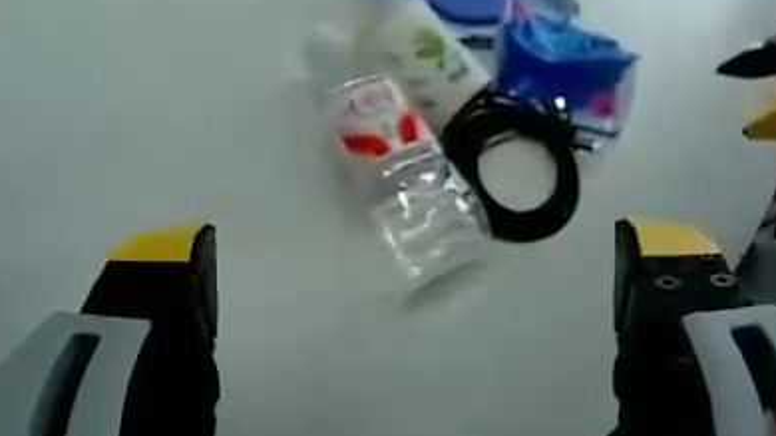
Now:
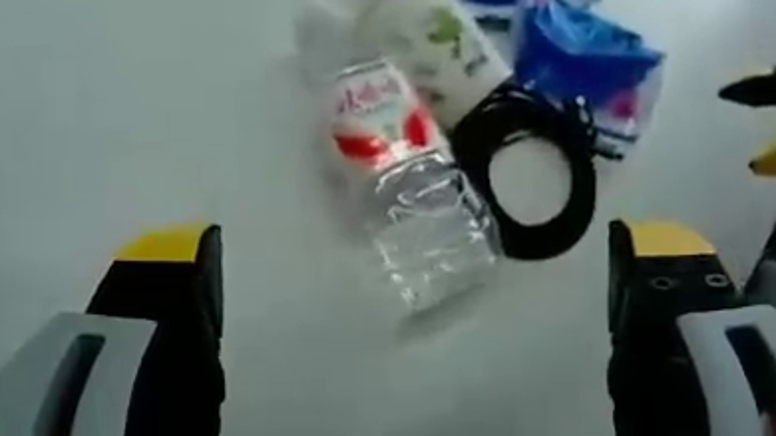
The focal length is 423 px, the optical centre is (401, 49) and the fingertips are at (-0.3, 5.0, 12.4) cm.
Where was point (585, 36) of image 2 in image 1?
[564, 46]
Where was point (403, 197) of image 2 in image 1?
[403, 186]
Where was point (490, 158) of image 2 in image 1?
[479, 155]
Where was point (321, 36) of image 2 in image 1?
[326, 59]
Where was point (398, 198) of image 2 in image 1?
[399, 187]
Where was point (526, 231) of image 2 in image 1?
[516, 217]
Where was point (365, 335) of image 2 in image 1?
[369, 309]
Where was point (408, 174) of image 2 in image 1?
[406, 166]
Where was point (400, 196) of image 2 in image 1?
[400, 185]
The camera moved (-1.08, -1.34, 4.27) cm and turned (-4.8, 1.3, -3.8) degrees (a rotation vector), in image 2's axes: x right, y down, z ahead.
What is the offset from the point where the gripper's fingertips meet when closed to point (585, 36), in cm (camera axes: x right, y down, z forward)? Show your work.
Match in image 1: (564, 46)
Lens distortion: too large to triangulate
Depth ≈ 32.1 cm
Right of the camera ≈ 15.0 cm
Down from the camera ≈ -1.1 cm
Offset = (right, down, depth) - fingertips = (15.0, -1.1, 32.1) - (-0.3, 5.0, 12.4) = (15.3, -6.1, 19.7) cm
Would closing now pinch that exact spot? no
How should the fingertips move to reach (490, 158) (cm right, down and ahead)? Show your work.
Match in image 1: (479, 155)
Lens distortion: small
With the camera's turn undone = (479, 155) rotated by (4.8, -1.3, 3.8) degrees = (462, 122)
Parallax in y = 122 - 158 = -36 px
Pixels from centre = 122 - 49 = 73 px
Depth = (focal length · move down - pixels from centre · move ahead) / parallax = (423 · (-1.34) - 73 · 4.27) / (-36) = (-566.82 - 311.71) / (-36) = -878.53 / (-36) = 24.4 cm
Right of the camera ≈ 5.3 cm
Down from the camera ≈ 6.5 cm
Offset = (right, down, depth) - fingertips = (5.3, 6.5, 24.4) - (-0.3, 5.0, 12.4) = (5.6, 1.5, 12.0) cm
Would closing now pinch that exact spot? no
